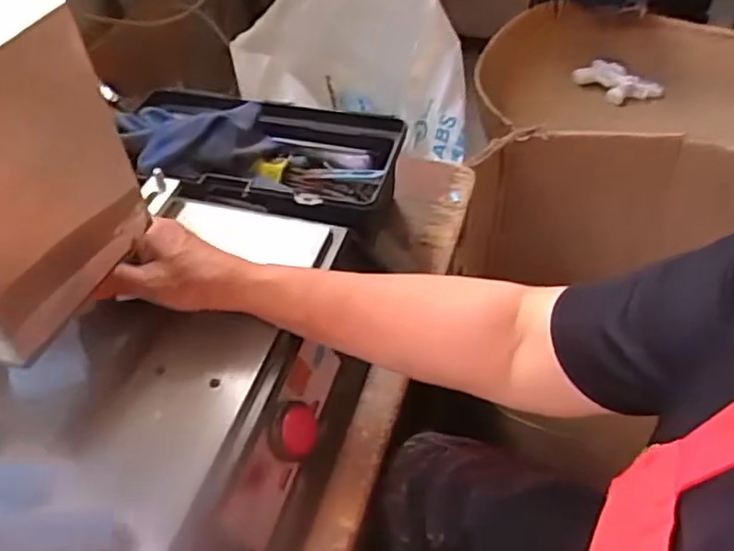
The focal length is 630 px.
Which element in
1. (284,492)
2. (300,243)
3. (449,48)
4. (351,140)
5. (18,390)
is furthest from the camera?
(449,48)

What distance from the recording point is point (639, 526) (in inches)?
12.13

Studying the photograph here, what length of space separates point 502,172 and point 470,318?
411mm

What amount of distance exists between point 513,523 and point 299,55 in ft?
2.427

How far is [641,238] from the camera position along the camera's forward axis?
804 mm

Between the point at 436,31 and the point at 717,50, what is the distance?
1.047m

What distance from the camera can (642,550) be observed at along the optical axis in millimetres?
294

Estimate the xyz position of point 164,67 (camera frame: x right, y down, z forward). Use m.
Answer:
(-0.532, -0.547, 1.649)

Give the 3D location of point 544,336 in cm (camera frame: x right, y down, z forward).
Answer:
(11.8, 4.1, 41.7)

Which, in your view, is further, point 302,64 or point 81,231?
point 302,64

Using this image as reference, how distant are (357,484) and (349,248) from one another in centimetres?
20.6

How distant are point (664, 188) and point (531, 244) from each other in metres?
0.183

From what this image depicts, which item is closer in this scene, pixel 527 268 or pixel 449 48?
pixel 527 268

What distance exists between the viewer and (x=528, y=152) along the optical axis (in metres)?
0.826

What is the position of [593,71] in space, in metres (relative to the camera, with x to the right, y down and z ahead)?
(0.583, -0.525, 1.620)

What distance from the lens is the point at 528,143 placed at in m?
0.841

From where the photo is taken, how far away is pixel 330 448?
501 millimetres

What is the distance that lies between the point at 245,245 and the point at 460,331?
235mm

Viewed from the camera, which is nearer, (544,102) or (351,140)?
(351,140)

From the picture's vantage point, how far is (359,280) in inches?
18.39

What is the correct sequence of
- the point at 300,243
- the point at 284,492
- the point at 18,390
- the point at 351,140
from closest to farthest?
the point at 18,390 → the point at 284,492 → the point at 300,243 → the point at 351,140

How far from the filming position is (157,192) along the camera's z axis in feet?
1.912

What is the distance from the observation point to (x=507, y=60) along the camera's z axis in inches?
63.41
